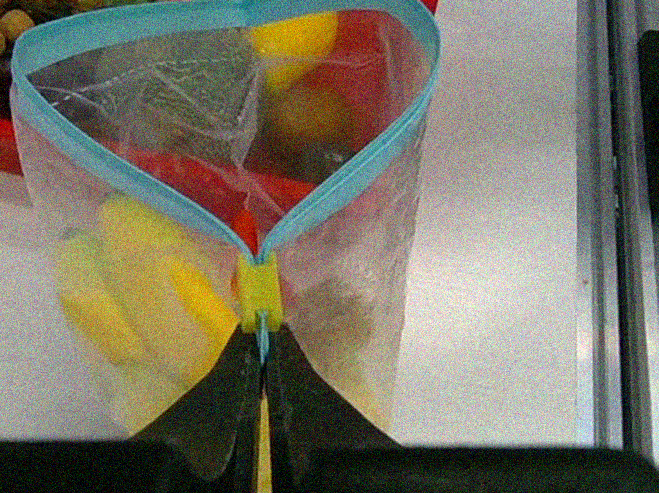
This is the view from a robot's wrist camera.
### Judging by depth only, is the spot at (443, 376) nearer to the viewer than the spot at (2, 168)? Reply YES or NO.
YES

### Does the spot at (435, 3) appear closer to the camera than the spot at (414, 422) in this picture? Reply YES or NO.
NO

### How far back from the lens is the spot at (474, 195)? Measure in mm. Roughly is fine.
Around 484mm

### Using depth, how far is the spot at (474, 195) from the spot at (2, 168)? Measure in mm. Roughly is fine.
Around 370mm

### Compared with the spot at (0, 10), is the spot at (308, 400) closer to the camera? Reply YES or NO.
YES

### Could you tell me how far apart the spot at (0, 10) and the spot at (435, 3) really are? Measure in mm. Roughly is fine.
Around 330mm

